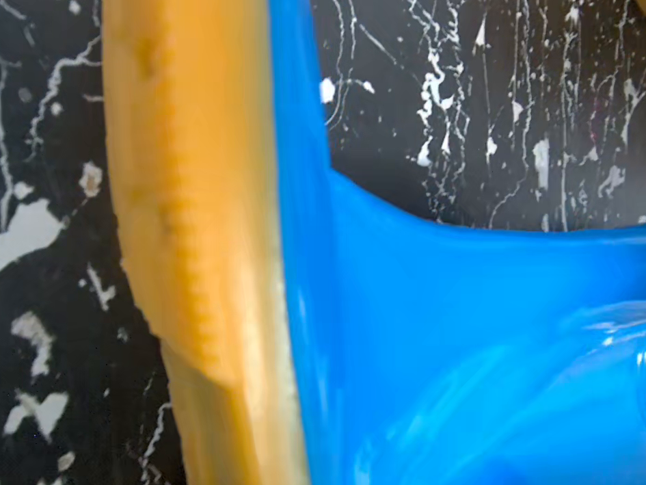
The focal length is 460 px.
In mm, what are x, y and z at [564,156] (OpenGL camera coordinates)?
(103, 34, -227)

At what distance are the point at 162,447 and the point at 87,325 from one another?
39mm

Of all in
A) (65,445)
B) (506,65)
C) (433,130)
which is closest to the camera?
(65,445)

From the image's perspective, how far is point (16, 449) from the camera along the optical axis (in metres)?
0.101

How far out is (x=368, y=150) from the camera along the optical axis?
167 millimetres

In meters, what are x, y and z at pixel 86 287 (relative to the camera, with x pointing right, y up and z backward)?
(-0.063, -0.011, -0.113)

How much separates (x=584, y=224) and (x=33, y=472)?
0.781ft

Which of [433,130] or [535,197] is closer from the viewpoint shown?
[433,130]

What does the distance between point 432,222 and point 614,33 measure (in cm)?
14.8

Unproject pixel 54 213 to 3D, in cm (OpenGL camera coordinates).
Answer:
(-7.0, 0.7, -11.0)

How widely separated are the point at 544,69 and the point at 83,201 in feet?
0.650

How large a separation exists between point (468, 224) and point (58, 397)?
155 mm

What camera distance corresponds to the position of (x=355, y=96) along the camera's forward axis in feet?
0.545

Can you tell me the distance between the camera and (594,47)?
243mm

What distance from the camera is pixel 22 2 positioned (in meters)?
0.110

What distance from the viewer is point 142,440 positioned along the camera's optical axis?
118 mm

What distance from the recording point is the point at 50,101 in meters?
0.112

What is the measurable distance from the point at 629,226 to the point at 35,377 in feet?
0.875

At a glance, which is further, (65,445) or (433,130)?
(433,130)

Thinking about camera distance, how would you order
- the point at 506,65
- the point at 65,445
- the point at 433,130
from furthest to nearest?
the point at 506,65
the point at 433,130
the point at 65,445

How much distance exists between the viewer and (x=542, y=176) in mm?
218

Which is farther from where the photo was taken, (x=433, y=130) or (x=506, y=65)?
(x=506, y=65)

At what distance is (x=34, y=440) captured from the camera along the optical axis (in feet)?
0.338
